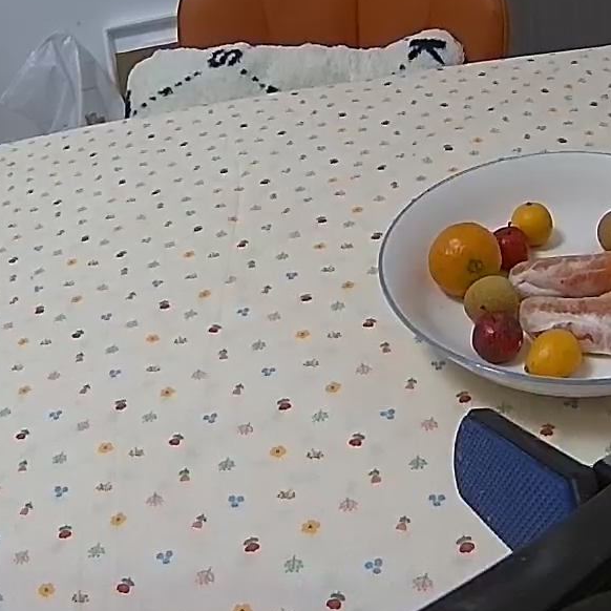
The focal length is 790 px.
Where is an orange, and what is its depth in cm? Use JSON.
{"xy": [466, 254], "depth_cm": 39.5}
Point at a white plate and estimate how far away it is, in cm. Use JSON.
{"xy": [576, 188], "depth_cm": 44.0}
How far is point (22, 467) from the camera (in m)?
0.39
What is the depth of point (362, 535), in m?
0.30
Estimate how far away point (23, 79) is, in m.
1.82
